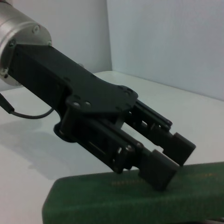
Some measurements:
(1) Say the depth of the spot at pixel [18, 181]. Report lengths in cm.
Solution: Approximately 31.1 centimetres.
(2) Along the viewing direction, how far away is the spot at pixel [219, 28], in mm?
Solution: Estimated at 482 millimetres.
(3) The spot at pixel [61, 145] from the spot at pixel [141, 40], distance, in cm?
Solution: Approximately 37.1 centimetres.
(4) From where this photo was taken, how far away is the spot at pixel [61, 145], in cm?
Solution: About 38.9 centimetres from the camera.
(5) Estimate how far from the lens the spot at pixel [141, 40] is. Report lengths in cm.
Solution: About 66.0 centimetres from the camera.
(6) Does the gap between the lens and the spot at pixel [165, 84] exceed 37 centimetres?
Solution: yes
